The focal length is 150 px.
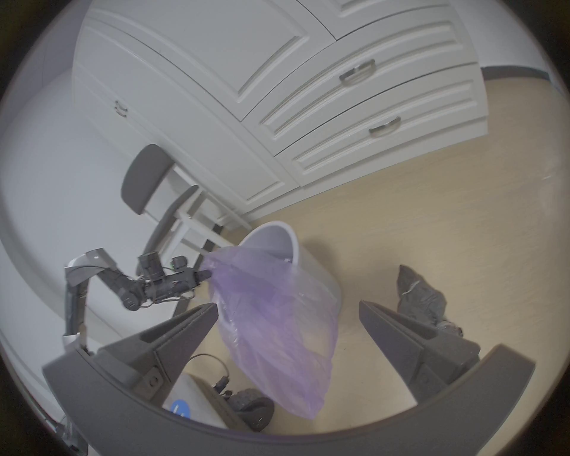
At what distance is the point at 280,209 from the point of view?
0.865 m

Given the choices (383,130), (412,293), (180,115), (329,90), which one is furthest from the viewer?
(180,115)

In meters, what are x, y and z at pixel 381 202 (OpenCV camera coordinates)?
(0.314, -0.086, 0.445)

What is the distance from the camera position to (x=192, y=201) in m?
0.566

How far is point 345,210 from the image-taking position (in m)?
0.538

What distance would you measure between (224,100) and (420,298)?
28.90 inches

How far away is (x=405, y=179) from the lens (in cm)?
41.9

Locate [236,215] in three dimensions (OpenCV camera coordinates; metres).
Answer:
(-0.292, -0.077, 0.899)

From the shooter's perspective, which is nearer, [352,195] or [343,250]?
[343,250]

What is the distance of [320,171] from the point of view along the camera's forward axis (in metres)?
0.581

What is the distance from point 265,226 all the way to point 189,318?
0.942 feet

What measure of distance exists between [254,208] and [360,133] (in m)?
0.662

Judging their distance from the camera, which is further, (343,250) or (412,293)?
(343,250)

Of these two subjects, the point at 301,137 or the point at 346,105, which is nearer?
the point at 346,105

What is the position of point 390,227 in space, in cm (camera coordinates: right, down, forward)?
(29.7, -0.3, 38.3)

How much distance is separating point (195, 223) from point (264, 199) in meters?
0.406

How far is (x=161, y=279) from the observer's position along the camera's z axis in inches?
11.97

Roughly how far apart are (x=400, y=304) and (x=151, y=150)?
42.31 inches

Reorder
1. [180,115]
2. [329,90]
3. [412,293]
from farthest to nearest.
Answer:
[180,115] > [329,90] > [412,293]

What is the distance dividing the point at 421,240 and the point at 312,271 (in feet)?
0.975

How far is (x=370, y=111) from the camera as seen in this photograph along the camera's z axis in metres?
0.351

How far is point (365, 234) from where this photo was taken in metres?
0.428

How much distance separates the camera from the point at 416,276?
212mm
